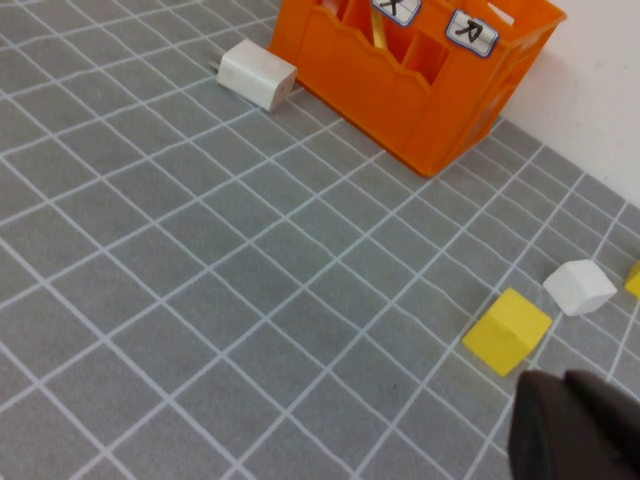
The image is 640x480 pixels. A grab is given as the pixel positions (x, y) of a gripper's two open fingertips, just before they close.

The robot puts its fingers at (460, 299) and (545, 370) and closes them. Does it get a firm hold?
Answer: Yes

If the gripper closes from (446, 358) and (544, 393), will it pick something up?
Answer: No

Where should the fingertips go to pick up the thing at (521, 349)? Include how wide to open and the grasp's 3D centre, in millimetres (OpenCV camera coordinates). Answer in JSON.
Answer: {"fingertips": [[463, 310], [533, 368]], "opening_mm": 58, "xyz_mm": [123, 59, 414]}

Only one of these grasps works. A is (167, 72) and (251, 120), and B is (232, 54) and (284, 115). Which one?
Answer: B

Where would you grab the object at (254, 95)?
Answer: [[211, 61], [295, 110]]

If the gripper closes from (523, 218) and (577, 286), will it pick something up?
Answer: No

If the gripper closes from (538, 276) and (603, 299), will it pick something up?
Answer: Yes

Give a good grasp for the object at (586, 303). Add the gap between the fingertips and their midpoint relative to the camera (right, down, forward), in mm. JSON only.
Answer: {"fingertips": [[542, 257], [608, 333]], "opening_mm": 76, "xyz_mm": [201, 32, 479]}

